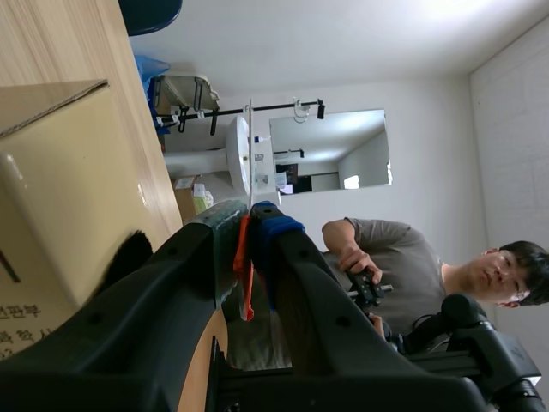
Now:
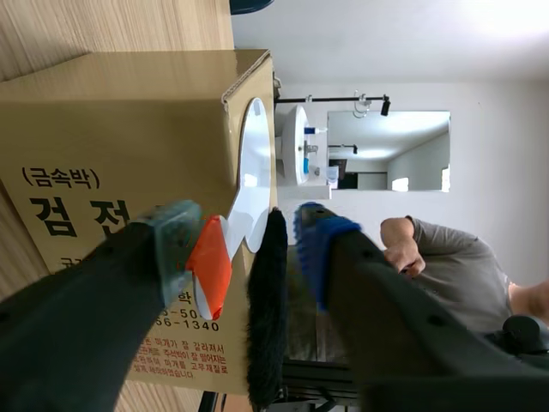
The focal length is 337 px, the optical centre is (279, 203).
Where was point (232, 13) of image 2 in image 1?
[132, 34]
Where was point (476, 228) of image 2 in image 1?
[422, 216]
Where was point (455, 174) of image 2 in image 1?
[396, 168]
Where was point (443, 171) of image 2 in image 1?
[388, 165]
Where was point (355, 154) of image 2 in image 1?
[303, 157]
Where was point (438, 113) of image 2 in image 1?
[374, 112]
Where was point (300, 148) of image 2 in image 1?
[246, 158]
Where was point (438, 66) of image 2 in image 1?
[368, 68]
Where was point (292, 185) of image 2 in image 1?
[241, 195]
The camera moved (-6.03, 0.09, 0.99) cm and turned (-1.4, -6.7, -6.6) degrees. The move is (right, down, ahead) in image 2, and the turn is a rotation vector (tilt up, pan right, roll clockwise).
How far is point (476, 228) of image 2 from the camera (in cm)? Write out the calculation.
Same point in image 1: (422, 216)
Lens distortion: small
Corrected for the turn = (422, 216) rotated by (1.4, 6.7, 6.6) degrees = (469, 228)
Shift in x = 469 - 476 = -7 px, too small to triangulate
Estimated depth ≈ 237.3 cm
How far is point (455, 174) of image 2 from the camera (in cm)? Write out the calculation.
Same point in image 1: (396, 168)
Lens distortion: small
Corrected for the turn = (396, 168) rotated by (1.4, 6.7, 6.6) degrees = (447, 174)
Shift in x = 447 - 455 = -8 px, too small to triangulate
Estimated depth ≈ 238.1 cm
